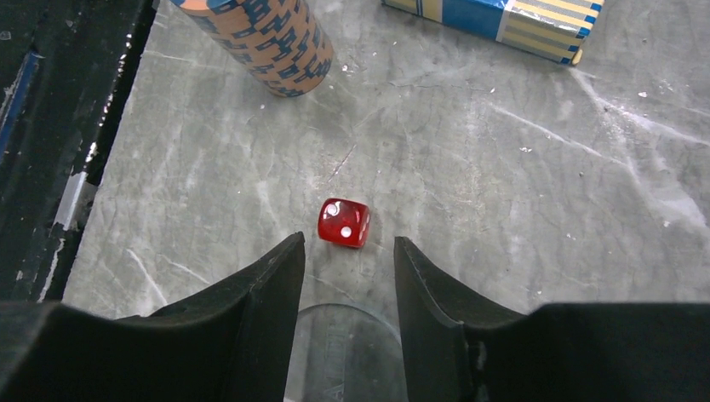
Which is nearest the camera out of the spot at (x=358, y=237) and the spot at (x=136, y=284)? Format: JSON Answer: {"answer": "spot at (x=358, y=237)"}
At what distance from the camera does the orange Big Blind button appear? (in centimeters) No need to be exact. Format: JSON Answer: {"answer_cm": null}
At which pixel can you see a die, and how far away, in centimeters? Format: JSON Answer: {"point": [343, 222], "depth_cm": 15}
